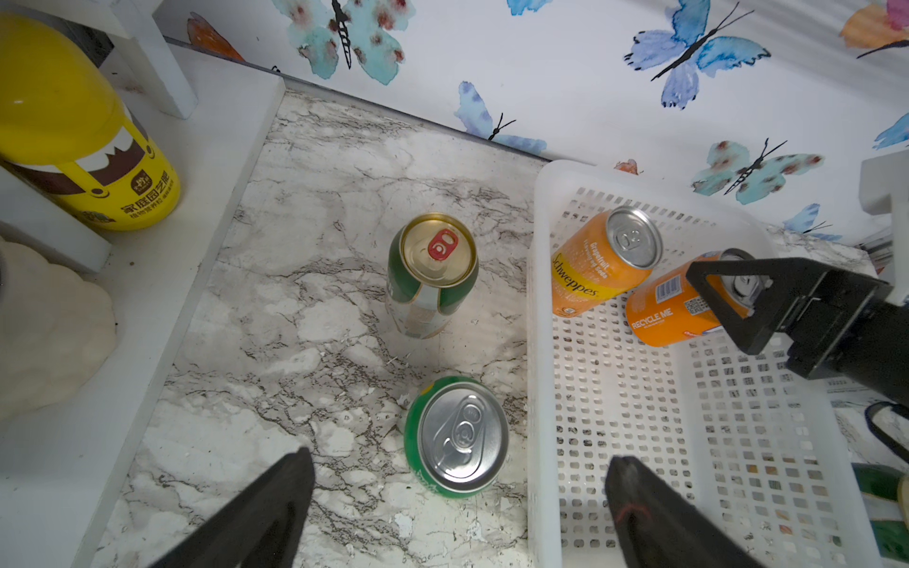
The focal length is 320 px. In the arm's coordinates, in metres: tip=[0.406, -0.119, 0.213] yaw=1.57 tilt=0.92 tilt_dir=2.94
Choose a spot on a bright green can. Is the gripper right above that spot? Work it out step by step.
Bright green can: at (457, 438)
Going straight down, the gripper lands at: (418, 459)
Offset right in the image ~ 0.021 m
Offset up in the image ~ 0.010 m
Image right, in the arm's axes = (cos(yaw), sin(yaw)) = (cos(1.57), sin(1.57)) = (0.001, 1.000)
Image up, in the arm's axes = (-sin(yaw), cos(yaw)) = (-1.000, 0.001)
Move = offset right * image right + offset up * image up = 0.021 * (0.001, 1.000) + 0.010 * (-1.000, 0.001) = (-0.010, 0.021) m
Target = tip + move = (0.406, -0.119) + (-0.010, 0.021) = (0.396, -0.098) m
Distance to move = sqrt((-0.010)**2 + 0.021**2) = 0.023 m
Lined up (within 0.02 m)? 0.023 >= 0.02, so no
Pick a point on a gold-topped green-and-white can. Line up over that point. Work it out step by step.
Gold-topped green-and-white can: at (432, 275)
Going straight down, the gripper lands at: (418, 459)
Offset right in the image ~ 0.004 m
Offset up in the image ~ 0.101 m
Image right, in the arm's axes = (cos(yaw), sin(yaw)) = (cos(1.57), sin(1.57)) = (0.001, 1.000)
Image up, in the arm's axes = (-sin(yaw), cos(yaw)) = (-1.000, 0.001)
Move = offset right * image right + offset up * image up = 0.004 * (0.001, 1.000) + 0.101 * (-1.000, 0.001) = (-0.101, 0.004) m
Target = tip + move = (0.406, -0.119) + (-0.101, 0.004) = (0.305, -0.115) m
Distance to move = sqrt((-0.101)**2 + 0.004**2) = 0.101 m
Already lined up (within 0.02 m)? 0.101 >= 0.02, so no
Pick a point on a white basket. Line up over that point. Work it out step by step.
White basket: at (541, 344)
Going straight down, the gripper lands at: (418, 459)
Offset right in the image ~ 0.083 m
Offset up in the image ~ 0.065 m
Image right, in the arm's axes = (cos(yaw), sin(yaw)) = (cos(1.57), sin(1.57)) = (0.001, 1.000)
Image up, in the arm's axes = (-sin(yaw), cos(yaw)) = (-1.000, 0.001)
Move = offset right * image right + offset up * image up = 0.083 * (0.001, 1.000) + 0.065 * (-1.000, 0.001) = (-0.065, 0.083) m
Target = tip + move = (0.406, -0.119) + (-0.065, 0.083) = (0.341, -0.036) m
Distance to move = sqrt((-0.065)**2 + 0.083**2) = 0.105 m
Already lined up (within 0.02 m)? 0.105 >= 0.02, so no
